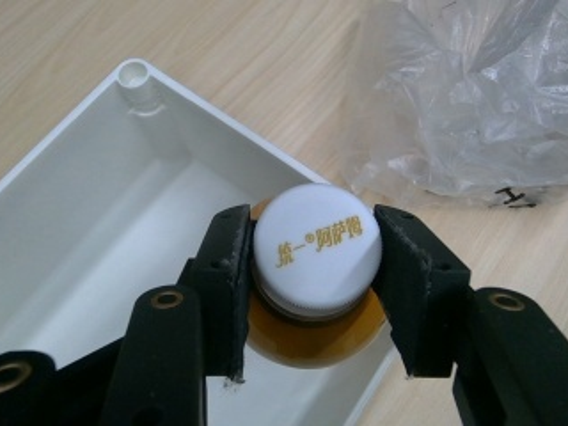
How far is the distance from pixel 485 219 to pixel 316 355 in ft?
0.707

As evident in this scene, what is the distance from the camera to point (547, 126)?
19.0 centimetres

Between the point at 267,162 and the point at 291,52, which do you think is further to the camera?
the point at 291,52

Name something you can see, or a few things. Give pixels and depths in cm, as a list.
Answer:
- white tray (63, 240): 24.0 cm

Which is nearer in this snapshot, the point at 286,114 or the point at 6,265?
the point at 6,265

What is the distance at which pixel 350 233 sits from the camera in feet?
0.291

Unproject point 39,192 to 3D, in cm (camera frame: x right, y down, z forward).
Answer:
(-13.1, -1.1, 20.4)

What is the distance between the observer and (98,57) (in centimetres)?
30.8

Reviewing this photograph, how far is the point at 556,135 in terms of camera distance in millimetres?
198

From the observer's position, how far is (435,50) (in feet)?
0.733

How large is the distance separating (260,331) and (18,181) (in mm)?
163

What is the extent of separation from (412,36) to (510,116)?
7.7cm

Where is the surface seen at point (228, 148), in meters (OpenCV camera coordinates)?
(-0.032, -0.037, 0.221)

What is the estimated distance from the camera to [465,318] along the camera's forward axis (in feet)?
0.231

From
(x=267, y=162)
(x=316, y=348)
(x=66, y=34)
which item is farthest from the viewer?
(x=66, y=34)

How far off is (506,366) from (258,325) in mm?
58

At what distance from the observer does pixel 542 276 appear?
25.3 centimetres

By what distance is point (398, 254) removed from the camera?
0.086 m
